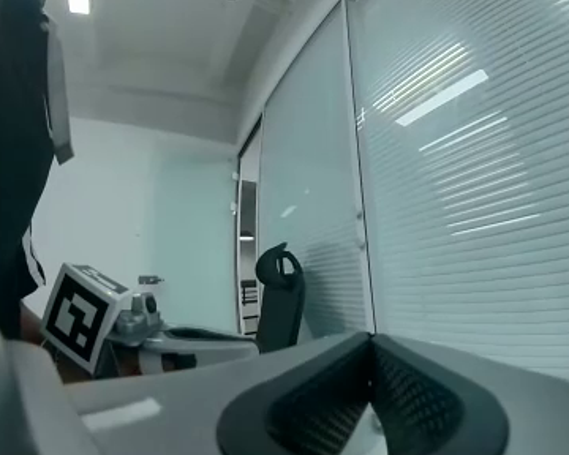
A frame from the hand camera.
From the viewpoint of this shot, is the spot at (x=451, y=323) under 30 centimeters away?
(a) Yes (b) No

b

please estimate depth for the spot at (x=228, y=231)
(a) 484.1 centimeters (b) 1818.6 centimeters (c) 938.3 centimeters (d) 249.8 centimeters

d

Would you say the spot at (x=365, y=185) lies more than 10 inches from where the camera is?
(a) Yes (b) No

a

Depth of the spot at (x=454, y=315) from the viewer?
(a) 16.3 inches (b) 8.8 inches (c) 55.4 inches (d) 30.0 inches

a

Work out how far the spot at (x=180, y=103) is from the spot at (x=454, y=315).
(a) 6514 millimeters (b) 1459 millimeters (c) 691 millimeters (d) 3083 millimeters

d

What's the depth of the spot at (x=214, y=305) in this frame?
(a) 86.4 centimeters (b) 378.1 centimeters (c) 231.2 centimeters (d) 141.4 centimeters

c

